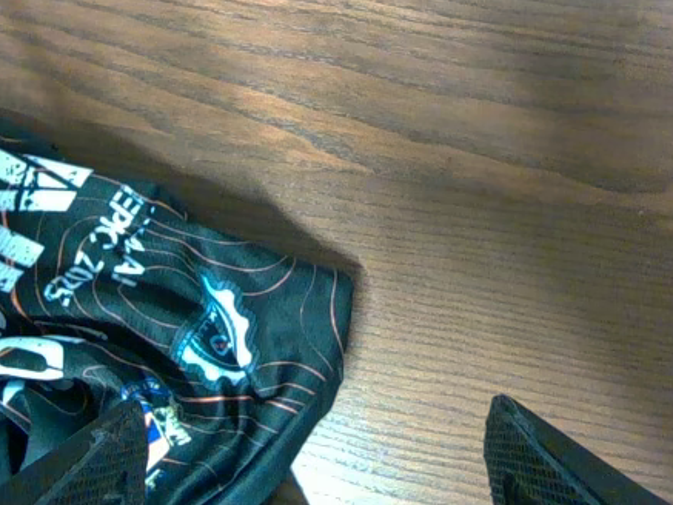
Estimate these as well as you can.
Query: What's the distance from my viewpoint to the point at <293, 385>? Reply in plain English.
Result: About 19.8 centimetres.
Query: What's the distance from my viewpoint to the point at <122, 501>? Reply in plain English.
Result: About 8.2 centimetres.
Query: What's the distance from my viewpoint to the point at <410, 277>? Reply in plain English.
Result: About 24.0 centimetres.
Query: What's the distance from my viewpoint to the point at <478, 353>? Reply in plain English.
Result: About 23.6 centimetres.
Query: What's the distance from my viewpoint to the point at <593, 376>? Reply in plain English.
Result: About 23.5 centimetres.
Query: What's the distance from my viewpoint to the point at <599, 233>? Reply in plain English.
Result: About 24.3 centimetres.
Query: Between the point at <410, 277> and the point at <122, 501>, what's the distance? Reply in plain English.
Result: I get 17.6 centimetres.
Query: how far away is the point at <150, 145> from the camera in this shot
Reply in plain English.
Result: Around 24.8 centimetres.
